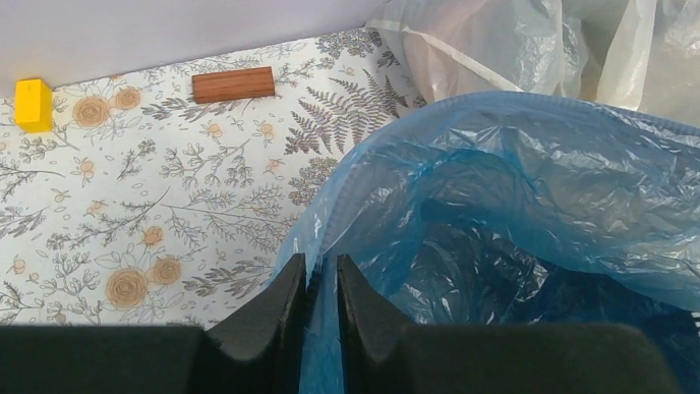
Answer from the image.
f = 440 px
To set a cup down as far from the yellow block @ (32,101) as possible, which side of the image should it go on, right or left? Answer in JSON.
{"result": "right"}
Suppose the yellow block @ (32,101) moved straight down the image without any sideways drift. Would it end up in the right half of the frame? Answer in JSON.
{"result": "no"}
